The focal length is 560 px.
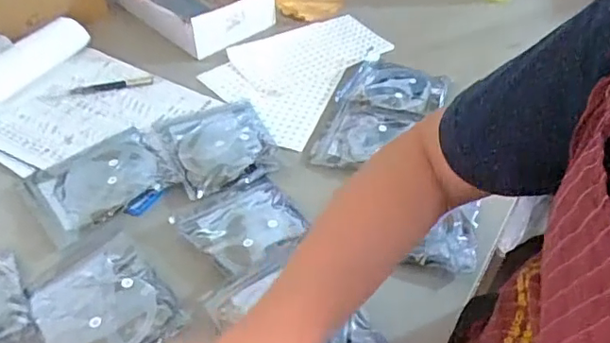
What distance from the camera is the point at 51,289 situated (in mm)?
588

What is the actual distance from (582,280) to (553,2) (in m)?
0.936

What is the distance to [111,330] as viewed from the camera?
0.548m

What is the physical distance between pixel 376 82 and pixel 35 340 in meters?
0.519

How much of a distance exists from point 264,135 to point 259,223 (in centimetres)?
15.6

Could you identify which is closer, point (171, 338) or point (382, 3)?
point (171, 338)

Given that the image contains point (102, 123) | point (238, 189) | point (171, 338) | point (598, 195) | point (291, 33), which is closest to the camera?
point (598, 195)

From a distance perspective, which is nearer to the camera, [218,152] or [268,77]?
[218,152]

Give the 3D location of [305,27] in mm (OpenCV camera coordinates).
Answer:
(4, -236, 924)

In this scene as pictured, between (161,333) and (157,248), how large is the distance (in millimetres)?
99

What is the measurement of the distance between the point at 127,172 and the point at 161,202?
0.059 metres

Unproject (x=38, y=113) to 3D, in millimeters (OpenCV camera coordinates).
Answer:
(-342, -75, 778)

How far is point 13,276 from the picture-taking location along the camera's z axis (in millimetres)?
600

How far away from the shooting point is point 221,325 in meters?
0.543

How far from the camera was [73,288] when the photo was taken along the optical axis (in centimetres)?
58.4

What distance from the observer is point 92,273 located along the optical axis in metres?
0.596

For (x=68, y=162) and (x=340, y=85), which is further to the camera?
(x=340, y=85)

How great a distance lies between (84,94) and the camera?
815mm

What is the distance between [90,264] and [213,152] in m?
0.192

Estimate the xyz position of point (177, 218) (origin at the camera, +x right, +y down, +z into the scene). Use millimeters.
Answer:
(-139, 53, 643)

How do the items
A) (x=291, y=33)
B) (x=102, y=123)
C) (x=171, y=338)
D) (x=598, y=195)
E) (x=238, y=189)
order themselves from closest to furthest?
(x=598, y=195), (x=171, y=338), (x=238, y=189), (x=102, y=123), (x=291, y=33)

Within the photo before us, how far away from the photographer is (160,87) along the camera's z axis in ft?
2.690

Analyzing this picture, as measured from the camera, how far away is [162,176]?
2.251 ft
